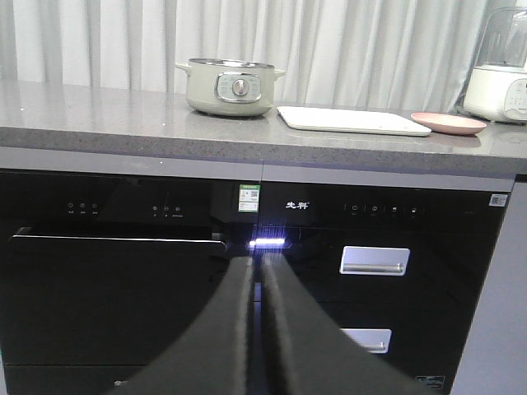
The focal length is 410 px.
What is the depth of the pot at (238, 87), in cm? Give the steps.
True size ≈ 23.1 cm
Edge pixels: (187, 85), (273, 90)
Size in pixels = sqrt((273 - 187)^2 + (90 - 85)^2) = 86 px
Distance from the camera = focal length * true size / size in pixels = 410 * 23.1 / 86 = 110.1 cm
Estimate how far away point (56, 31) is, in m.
1.377
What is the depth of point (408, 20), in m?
1.401
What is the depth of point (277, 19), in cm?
139.8
